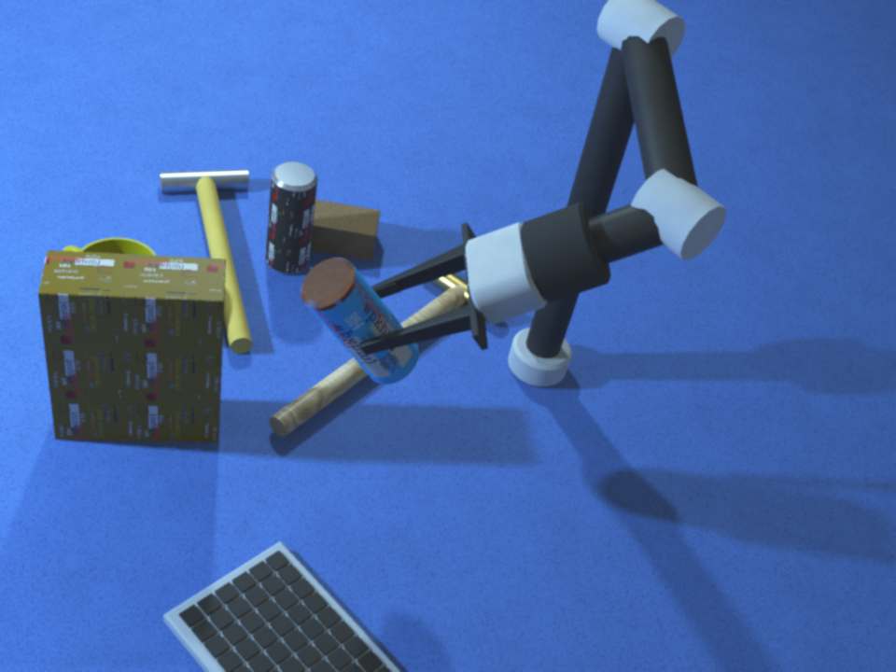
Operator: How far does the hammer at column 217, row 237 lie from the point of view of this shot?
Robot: ~52.7 inches
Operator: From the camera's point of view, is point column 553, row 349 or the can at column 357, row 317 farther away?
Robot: point column 553, row 349
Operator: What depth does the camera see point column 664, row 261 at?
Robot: ~58.8 inches
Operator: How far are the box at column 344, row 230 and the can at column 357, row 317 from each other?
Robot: ~16.6 inches
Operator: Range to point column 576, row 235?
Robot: ~35.7 inches
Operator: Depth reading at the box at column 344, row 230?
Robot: ~53.7 inches
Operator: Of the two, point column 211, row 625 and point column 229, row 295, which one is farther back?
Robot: point column 229, row 295
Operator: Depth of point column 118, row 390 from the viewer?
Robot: ~42.5 inches
